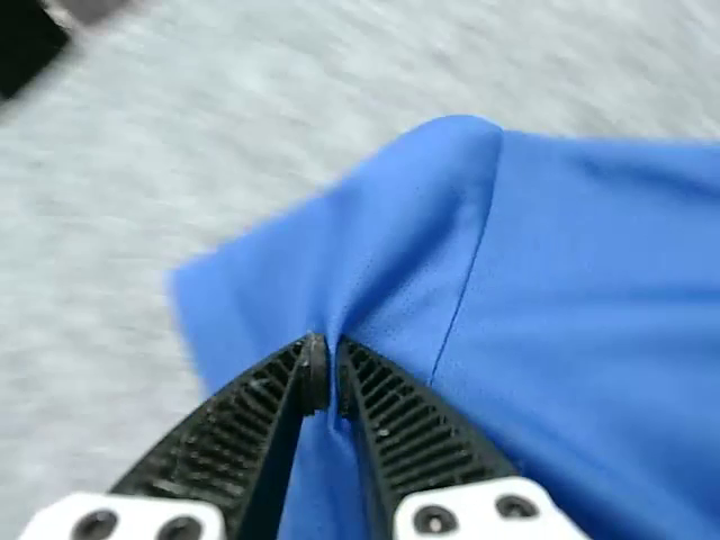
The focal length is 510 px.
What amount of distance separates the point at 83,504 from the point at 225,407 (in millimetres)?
32

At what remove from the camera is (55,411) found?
20.2 cm

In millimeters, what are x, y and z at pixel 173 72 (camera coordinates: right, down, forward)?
(-85, -94, 254)

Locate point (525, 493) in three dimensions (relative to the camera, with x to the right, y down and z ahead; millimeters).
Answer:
(26, 34, 76)

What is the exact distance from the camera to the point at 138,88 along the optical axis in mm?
255

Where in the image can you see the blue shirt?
(540, 305)

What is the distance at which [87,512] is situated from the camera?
0.07 metres

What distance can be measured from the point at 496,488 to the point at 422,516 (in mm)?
12

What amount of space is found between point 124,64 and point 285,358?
0.705 ft

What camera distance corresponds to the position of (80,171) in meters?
0.24

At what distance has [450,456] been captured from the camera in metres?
0.09

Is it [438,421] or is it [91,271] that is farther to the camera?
[91,271]

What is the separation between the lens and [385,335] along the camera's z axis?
15.6 cm

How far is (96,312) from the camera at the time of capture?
8.41 inches

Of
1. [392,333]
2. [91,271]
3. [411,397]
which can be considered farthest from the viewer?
[91,271]

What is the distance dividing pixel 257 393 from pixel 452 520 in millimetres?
49

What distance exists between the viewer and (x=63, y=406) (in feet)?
0.66

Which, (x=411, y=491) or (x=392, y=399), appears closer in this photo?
(x=411, y=491)
